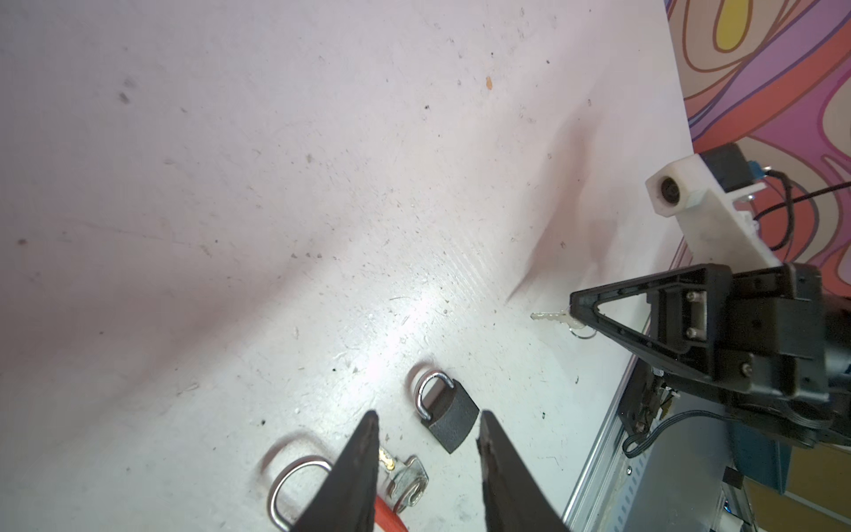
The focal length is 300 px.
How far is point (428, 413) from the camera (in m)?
0.18
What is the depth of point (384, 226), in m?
0.16
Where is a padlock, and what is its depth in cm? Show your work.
Position in the image: (450, 420)
Endpoints: (424, 425), (464, 390)
Size in pixels = sqrt((464 - 424)^2 + (425 - 390)^2) = 53 px
Actual size: about 3.1 cm
Depth = focal length * actual size / size in pixels = 300 * 3.1 / 53 = 17.5 cm
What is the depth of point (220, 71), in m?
0.12
